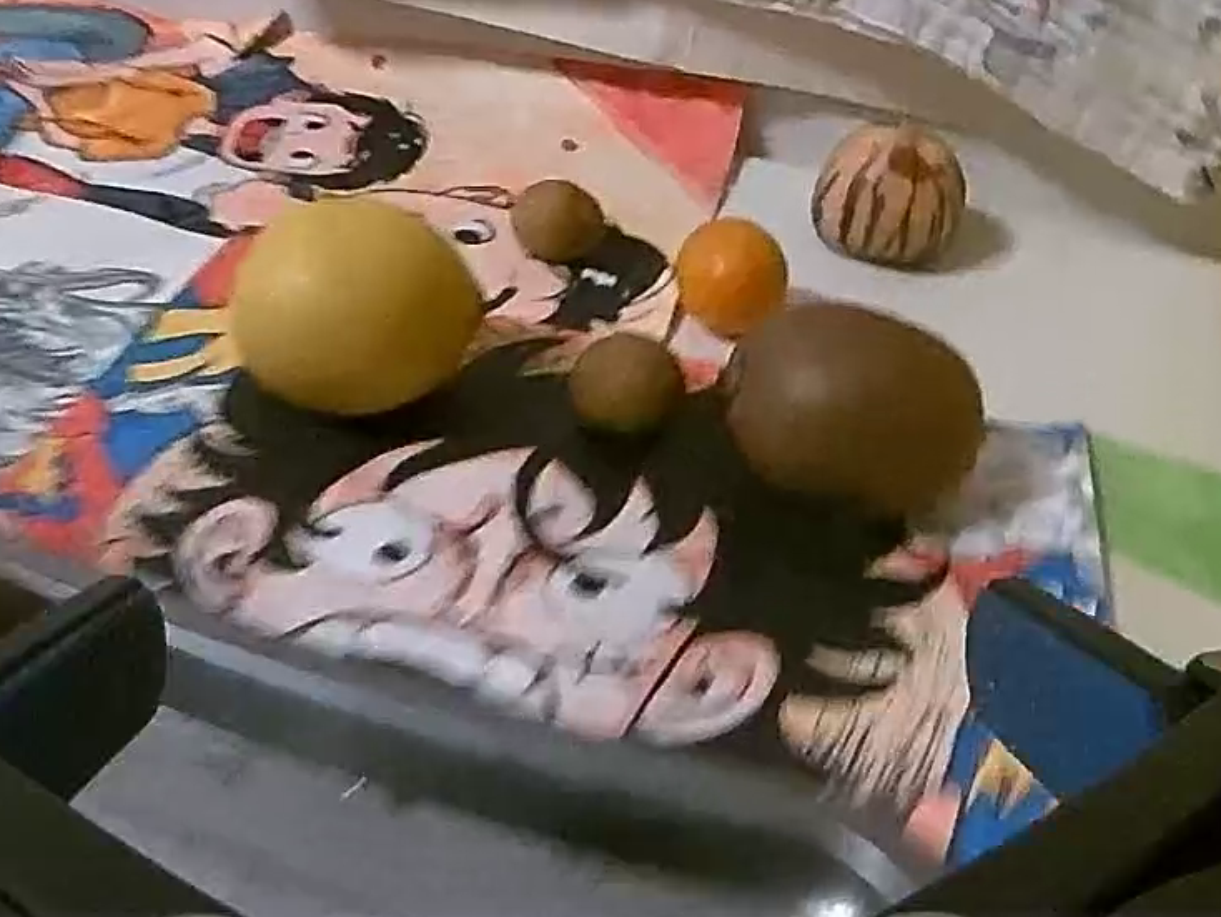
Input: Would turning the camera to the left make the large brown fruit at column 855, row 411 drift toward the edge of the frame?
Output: yes
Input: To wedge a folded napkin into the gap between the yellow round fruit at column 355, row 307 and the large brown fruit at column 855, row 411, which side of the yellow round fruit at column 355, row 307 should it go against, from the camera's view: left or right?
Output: right
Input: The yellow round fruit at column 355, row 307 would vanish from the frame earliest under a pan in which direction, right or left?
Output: right
